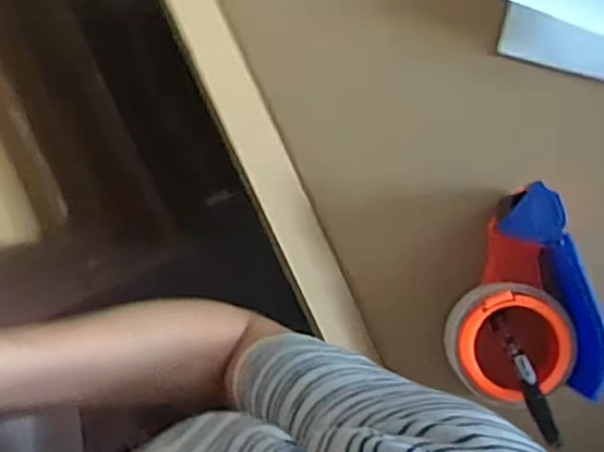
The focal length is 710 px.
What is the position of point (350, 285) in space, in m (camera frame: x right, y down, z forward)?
(0.038, 0.047, 0.553)

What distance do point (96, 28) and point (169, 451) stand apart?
0.87 m

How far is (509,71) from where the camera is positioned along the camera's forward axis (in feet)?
1.80

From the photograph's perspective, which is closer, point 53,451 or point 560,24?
point 560,24

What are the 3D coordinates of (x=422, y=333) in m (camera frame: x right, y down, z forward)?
(0.093, 0.083, 0.540)

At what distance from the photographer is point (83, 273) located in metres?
0.91

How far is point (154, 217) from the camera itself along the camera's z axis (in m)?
1.01

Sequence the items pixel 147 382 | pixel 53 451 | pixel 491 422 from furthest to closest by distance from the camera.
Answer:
1. pixel 53 451
2. pixel 147 382
3. pixel 491 422

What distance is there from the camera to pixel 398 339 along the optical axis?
545mm

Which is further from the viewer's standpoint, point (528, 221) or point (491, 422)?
point (528, 221)

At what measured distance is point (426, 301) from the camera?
1.759 feet

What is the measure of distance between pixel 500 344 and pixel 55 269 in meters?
0.59

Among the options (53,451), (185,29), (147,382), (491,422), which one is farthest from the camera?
(53,451)

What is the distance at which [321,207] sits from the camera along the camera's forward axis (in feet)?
1.85

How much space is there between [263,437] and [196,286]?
0.71m

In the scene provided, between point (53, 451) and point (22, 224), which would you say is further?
point (53, 451)

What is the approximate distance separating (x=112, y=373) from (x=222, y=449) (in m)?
0.12

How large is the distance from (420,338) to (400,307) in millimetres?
28

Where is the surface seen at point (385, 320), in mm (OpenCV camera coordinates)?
(65, 74, 547)

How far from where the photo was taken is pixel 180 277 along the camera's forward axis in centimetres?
101.6

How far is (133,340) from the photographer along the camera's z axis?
1.467 ft

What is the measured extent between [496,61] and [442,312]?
0.666 ft

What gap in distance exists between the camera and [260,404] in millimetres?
406
